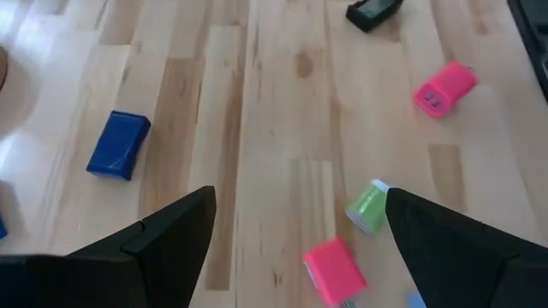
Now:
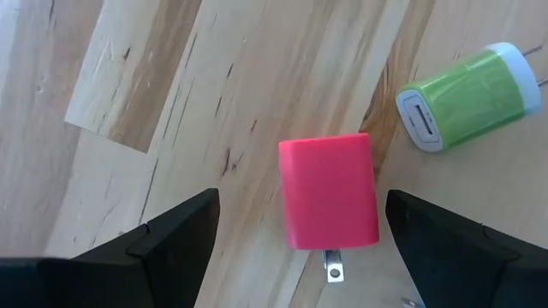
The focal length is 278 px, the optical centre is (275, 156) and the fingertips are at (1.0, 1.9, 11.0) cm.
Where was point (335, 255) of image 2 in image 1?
[352, 303]
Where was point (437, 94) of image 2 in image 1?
[362, 208]
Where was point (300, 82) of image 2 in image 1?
[298, 222]
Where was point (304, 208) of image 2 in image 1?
[327, 281]
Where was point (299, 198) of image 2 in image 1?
[323, 278]
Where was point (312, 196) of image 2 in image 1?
[328, 274]
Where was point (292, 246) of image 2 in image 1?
[329, 303]
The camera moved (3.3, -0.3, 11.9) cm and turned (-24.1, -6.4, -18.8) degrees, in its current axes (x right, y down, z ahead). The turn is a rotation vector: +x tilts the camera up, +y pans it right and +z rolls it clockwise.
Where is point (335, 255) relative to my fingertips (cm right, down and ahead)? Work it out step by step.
In image 1: (352, 303)
Lens distortion: small
Without the rotation = (352, 303) rotated by (24.1, 6.4, 18.8) degrees = (345, 197)
Parallax in y = 197 - 255 = -58 px
Pixels from centre = 197 - 156 = 41 px
Depth = (focal length * move down - pixels from centre * move ahead) / parallax = (278 * (-0.3) - 41 * 11.9) / (-58) = (-83.4 - 487.9) / (-58) = -571.3 / (-58) = 9.8 cm
Right of the camera = (x - centre x) * depth / focal length = (335 - 275) * 9.8 / 278 = 2.1 cm
Down from the camera = (y - centre y) * depth / focal length = (255 - 156) * 9.8 / 278 = 3.5 cm
From the fingertips = (right, down, depth) - fingertips = (2.1, 3.5, 9.8) - (1.0, 1.9, 11.0) = (1.1, 1.6, -1.2) cm
Is that point where the fingertips would close? maybe
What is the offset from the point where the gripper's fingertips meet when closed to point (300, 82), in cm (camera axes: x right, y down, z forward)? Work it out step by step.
In image 1: (298, 222)
Lens distortion: small
Without the rotation = (298, 222) rotated by (24.1, 6.4, 18.8) degrees = (326, 114)
Parallax in y = 114 - 82 = 32 px
Pixels from centre = 114 - 156 = -42 px
Depth = (focal length * move down - pixels from centre * move ahead) / parallax = (278 * (-0.3) - (-42) * 11.9) / 32 = (-83.4 - (-499.8)) / 32 = 416.4 / 32 = 13.0 cm
Right of the camera = (x - centre x) * depth / focal length = (300 - 275) * 13.0 / 278 = 1.2 cm
Down from the camera = (y - centre y) * depth / focal length = (82 - 156) * 13.0 / 278 = -3.5 cm
From the fingertips = (right, down, depth) - fingertips = (1.2, -3.5, 13.0) - (1.0, 1.9, 11.0) = (0.2, -5.4, 2.0) cm
Is that point where the fingertips would close? no
